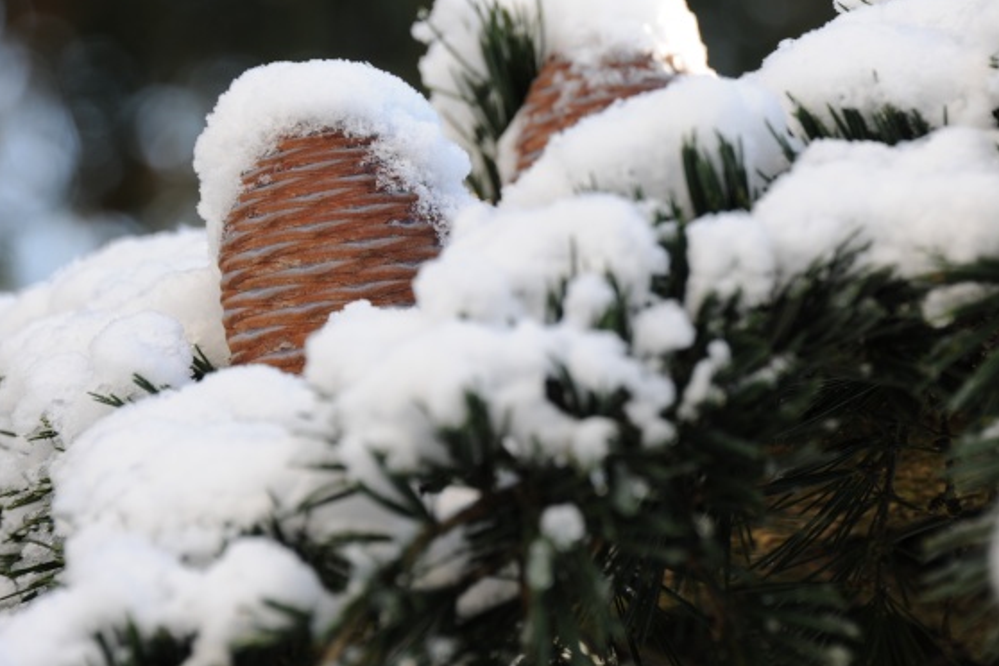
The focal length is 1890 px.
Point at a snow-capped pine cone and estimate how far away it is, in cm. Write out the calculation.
Location: (314, 246)
Endpoints: (231, 362), (378, 165)
Size in the image = √((378 - 231)² + (362 - 165)²) = 246 px
Actual size ≈ 6.0 cm
Distance = focal length × actual size / size in the image = 1890 × 6.0 / 246 = 46.1 cm
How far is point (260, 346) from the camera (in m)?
0.46
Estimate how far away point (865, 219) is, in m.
0.40
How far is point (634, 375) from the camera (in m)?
0.37
